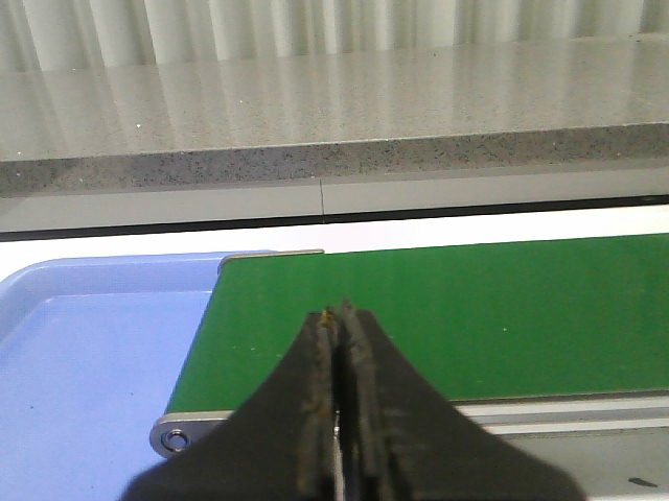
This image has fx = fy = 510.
Query: How far is the surface at (462,442) from where the picture was taken, in centimeters? Round it.
Result: about 7 cm
Query: Does the surface at (456,114) sit beyond the 28 cm mark from the camera?
Result: yes
Query: Which lies at a shorter distance from the camera: the surface at (224,262) or the surface at (252,375)?
Result: the surface at (252,375)
Query: Between the surface at (230,347) and the surface at (446,33), which is further from where the shot was taken?
Result: the surface at (446,33)
Query: Any idea how far the surface at (252,375) is from the surface at (462,442), in centimeters? Round it.
Result: about 23 cm
Query: In this picture, how far from the camera is the surface at (599,342), in centimeters? Round it.
Result: about 28 cm
